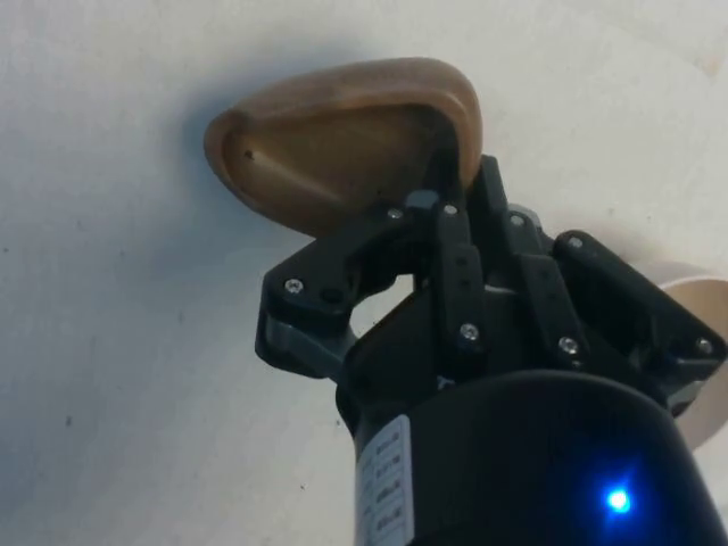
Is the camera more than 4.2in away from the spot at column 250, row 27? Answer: yes
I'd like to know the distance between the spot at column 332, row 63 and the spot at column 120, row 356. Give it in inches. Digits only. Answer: 6.2
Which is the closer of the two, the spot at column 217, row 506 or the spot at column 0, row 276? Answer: spot at column 0, row 276
